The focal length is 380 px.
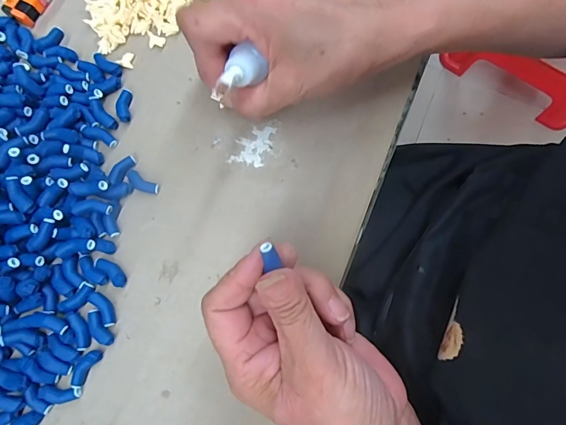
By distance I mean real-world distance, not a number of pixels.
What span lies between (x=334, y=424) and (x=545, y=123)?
3.770ft

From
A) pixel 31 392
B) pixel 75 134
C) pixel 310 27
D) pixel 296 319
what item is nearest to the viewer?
pixel 296 319

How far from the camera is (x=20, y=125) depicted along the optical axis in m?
0.259

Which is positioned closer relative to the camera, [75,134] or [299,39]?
[299,39]

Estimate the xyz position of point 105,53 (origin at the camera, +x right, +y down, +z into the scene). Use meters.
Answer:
(-0.132, -0.117, 0.285)

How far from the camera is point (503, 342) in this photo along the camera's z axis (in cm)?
19.5

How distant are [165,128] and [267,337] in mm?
165

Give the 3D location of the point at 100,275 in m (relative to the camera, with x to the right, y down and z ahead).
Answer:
(-0.118, 0.040, 0.248)

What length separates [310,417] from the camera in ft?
0.589

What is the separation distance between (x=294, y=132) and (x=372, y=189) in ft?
0.226

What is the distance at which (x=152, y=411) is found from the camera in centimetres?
23.6

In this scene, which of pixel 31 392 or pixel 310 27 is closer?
pixel 310 27

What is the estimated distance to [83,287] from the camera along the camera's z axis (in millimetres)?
246

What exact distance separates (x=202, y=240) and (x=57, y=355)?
111mm

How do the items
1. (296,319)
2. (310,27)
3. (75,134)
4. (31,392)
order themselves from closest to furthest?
(296,319) → (310,27) → (31,392) → (75,134)

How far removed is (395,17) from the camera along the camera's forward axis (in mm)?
221

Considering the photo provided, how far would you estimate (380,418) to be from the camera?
0.603 feet

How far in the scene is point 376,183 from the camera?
0.911ft

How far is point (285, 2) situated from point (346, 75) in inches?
2.08

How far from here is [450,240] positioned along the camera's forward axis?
1.052 feet

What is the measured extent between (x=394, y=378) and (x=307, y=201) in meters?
0.122

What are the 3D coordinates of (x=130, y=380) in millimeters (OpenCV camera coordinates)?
(-95, 105, 241)

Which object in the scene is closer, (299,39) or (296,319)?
(296,319)
